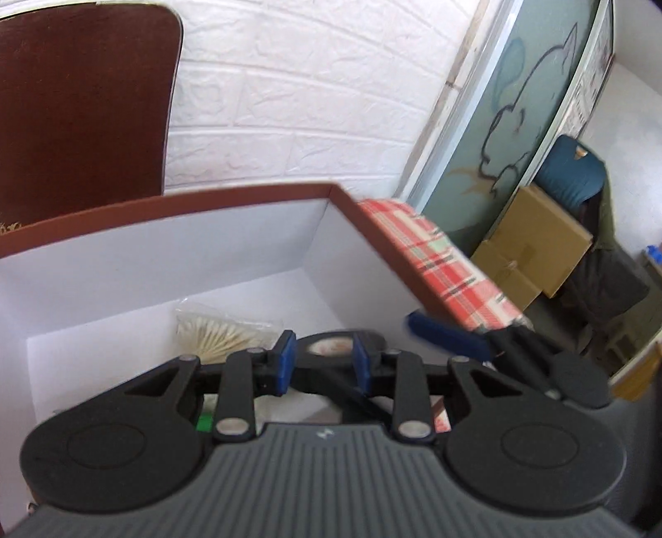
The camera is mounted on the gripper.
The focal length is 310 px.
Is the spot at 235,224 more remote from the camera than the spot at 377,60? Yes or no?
No.

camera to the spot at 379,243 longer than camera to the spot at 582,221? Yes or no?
No.

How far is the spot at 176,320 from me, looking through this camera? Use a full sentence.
From the look of it, the spot at 176,320 is 22.0 cm from the camera.

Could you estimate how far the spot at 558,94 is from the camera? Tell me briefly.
The spot at 558,94 is at a depth of 74.8 cm.

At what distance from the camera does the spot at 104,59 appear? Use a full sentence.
The spot at 104,59 lies at roughly 15.7 cm from the camera.

